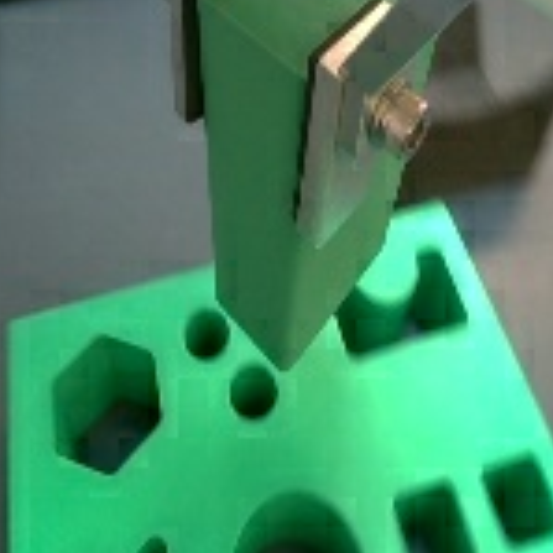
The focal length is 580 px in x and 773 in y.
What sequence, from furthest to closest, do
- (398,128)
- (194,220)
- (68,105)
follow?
(68,105) → (194,220) → (398,128)

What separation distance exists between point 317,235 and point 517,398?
169 mm

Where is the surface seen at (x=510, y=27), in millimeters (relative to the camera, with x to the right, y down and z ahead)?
(181, -145, 464)

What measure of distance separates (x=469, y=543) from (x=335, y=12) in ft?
0.595

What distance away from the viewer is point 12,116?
0.402 meters

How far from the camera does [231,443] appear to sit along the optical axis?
0.250 metres

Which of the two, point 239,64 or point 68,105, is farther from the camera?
point 68,105

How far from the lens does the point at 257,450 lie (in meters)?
0.250

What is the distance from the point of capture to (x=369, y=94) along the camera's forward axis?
107 millimetres

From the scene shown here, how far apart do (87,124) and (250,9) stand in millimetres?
308

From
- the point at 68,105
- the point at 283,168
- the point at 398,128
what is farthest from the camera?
the point at 68,105

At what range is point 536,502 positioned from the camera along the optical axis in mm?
260

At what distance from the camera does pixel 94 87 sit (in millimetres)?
419

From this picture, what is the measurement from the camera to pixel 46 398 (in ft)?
0.833

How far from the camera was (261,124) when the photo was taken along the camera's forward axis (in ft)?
0.437

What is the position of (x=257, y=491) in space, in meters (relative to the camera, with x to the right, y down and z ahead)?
(-0.008, 0.067, 0.242)

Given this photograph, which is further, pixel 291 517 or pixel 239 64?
pixel 291 517

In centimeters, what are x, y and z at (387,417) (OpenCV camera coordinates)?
(4.8, 4.6, 26.0)

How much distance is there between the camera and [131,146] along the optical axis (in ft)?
1.293

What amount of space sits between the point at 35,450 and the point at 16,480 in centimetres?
1.2

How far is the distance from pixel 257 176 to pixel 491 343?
0.572ft

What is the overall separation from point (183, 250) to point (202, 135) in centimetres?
7.7

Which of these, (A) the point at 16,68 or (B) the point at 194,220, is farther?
(A) the point at 16,68
